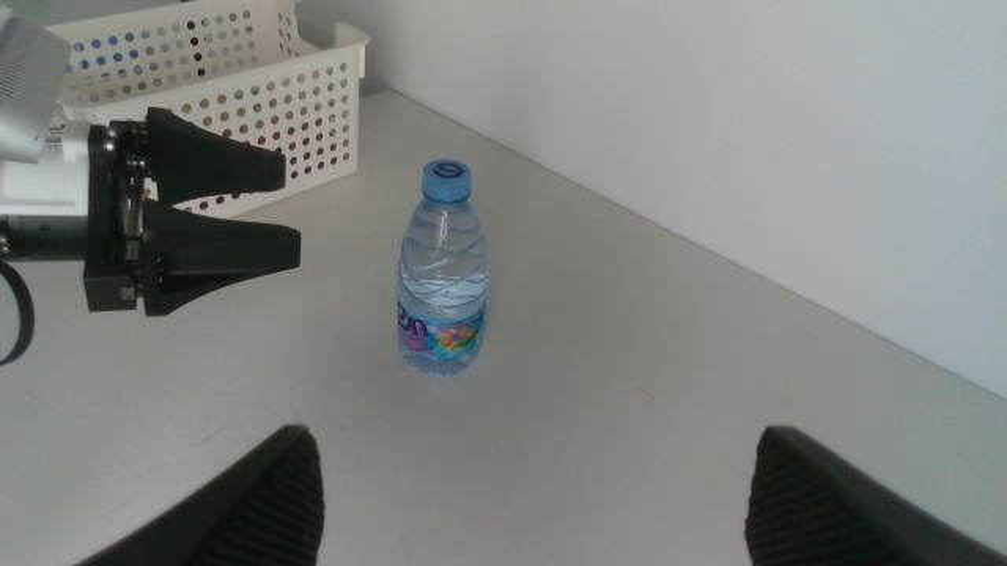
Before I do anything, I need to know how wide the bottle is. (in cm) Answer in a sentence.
My estimate is 5.9 cm.
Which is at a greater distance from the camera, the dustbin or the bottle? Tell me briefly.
the dustbin
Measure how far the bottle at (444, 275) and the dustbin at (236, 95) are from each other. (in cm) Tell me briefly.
Roughly 26.4 cm.
